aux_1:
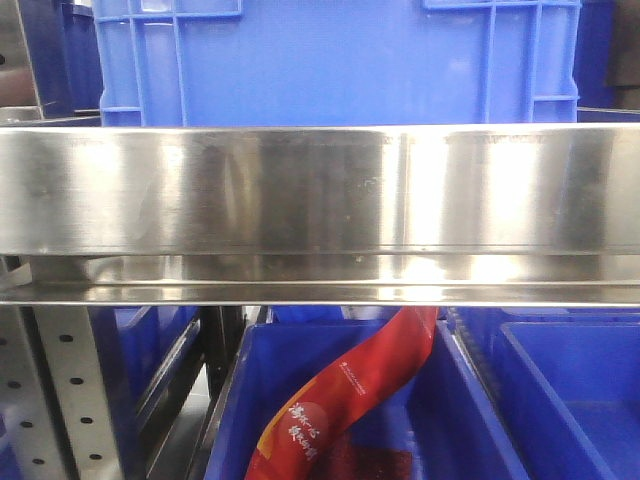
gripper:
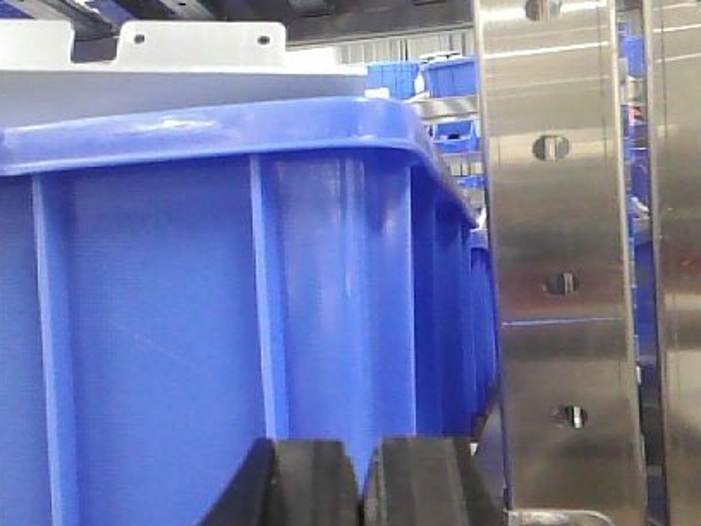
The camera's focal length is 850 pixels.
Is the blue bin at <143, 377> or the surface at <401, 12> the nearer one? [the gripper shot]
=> The blue bin at <143, 377>
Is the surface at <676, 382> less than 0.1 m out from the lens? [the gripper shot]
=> No
